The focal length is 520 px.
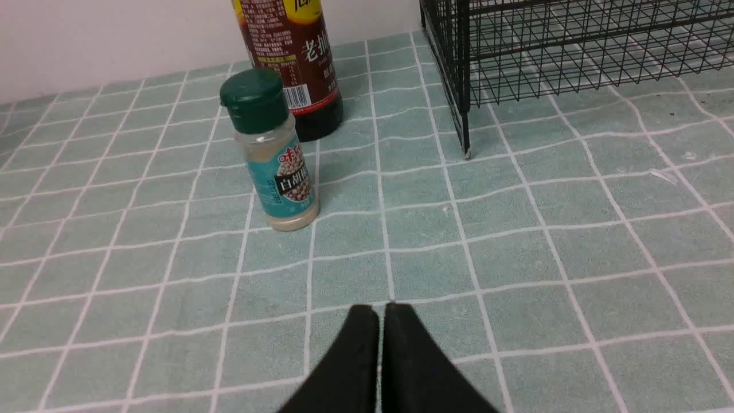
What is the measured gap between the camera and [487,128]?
15.89 inches

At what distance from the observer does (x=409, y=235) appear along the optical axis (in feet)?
1.082

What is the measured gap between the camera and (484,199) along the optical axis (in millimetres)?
344

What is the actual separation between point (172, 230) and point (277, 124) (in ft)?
0.413

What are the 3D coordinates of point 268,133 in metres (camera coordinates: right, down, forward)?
(-0.059, -0.046, 0.300)

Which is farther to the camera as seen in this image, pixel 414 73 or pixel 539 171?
pixel 414 73

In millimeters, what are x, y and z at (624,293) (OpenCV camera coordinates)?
(135, 43, 276)

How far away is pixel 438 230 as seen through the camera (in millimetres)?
329

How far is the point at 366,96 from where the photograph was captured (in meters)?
0.467

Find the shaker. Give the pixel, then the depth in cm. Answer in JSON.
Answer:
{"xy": [274, 152], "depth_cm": 30.8}

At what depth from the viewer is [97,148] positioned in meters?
0.469

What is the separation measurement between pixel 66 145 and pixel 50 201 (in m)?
0.087

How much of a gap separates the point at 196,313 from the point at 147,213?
11.7 centimetres

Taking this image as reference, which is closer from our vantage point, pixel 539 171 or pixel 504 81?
pixel 539 171

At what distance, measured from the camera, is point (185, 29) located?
0.537m

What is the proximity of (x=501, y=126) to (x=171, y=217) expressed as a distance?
0.257 metres

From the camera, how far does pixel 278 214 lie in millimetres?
341
